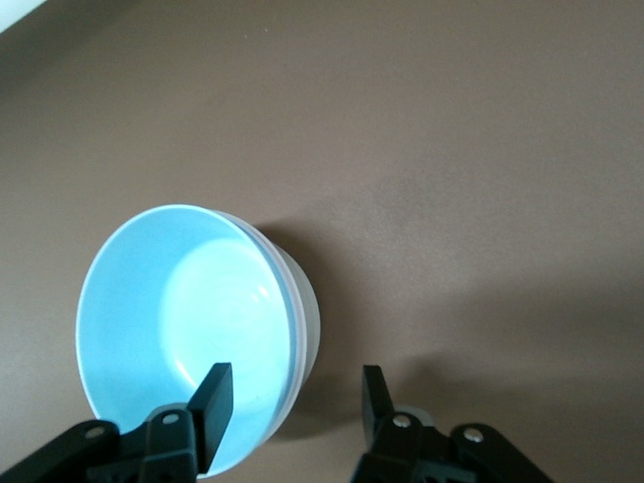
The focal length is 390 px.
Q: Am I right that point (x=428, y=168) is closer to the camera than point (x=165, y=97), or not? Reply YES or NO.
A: YES
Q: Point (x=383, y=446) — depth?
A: 10.1 cm
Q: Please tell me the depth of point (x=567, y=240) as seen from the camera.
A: 17.5 cm
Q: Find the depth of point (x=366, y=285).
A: 20.7 cm
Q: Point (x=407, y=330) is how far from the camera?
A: 19.8 cm
